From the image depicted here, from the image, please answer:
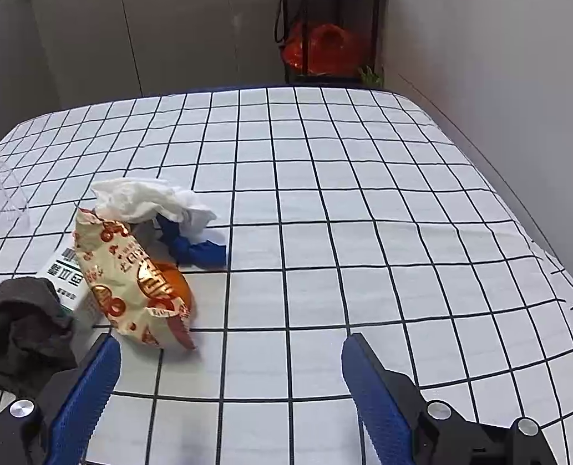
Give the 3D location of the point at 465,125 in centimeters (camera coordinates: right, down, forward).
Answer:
(30.6, -18.1, 49.8)

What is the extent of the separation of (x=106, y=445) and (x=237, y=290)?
133mm

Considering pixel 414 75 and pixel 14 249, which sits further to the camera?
pixel 414 75

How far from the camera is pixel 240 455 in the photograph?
0.491 feet

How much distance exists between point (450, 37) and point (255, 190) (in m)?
0.472

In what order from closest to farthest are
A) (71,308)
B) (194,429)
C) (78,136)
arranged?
(194,429) < (71,308) < (78,136)

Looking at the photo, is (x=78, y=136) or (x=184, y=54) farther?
(x=184, y=54)

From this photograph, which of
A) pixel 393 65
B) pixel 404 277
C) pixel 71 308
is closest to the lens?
pixel 71 308

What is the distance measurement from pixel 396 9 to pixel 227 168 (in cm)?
62.7

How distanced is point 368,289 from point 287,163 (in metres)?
0.163

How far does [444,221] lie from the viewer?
286mm

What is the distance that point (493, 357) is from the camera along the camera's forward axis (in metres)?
0.193

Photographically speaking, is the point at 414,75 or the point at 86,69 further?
the point at 86,69

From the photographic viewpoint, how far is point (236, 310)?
0.217 m

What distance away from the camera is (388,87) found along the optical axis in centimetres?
78.2

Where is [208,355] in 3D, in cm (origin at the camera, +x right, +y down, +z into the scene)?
(-4.6, 7.4, 19.2)

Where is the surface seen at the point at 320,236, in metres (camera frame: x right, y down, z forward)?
(0.027, 0.003, 0.267)

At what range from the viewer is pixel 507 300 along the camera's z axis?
22.7cm

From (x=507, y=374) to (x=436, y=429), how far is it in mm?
173

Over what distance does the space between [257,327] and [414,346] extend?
10.3 cm

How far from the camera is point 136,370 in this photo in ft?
0.589

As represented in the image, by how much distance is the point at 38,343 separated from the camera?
13.9cm

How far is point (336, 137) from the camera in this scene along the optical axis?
0.382 m
